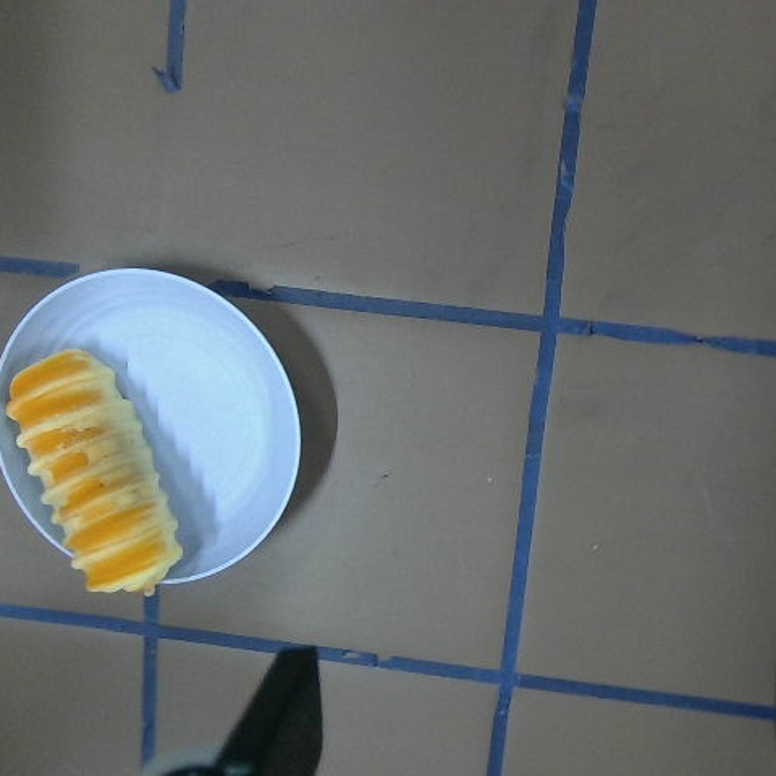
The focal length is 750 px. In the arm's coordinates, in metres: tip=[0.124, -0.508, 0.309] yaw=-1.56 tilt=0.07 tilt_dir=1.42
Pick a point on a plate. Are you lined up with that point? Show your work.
Plate: at (202, 379)
Going straight down, the gripper lands at: (545, 428)
Error right in the image ≈ -0.221 m
Error up in the image ≈ 0.036 m
Image right, in the arm's axes = (cos(yaw), sin(yaw)) = (cos(-1.56), sin(-1.56)) = (0.011, -1.000)
Image up, in the arm's axes = (-sin(yaw), cos(yaw)) = (1.000, 0.011)
Move = error right × image right + error up × image up = -0.221 × (0.011, -1.000) + 0.036 × (1.000, 0.011) = (0.034, 0.221) m
Goal = tip + move = (0.124, -0.508) + (0.034, 0.221) = (0.158, -0.287) m
Distance to move = √(0.034² + 0.221²) = 0.224 m
Lined up (within 0.02 m)? 0.224 ≥ 0.02, so no
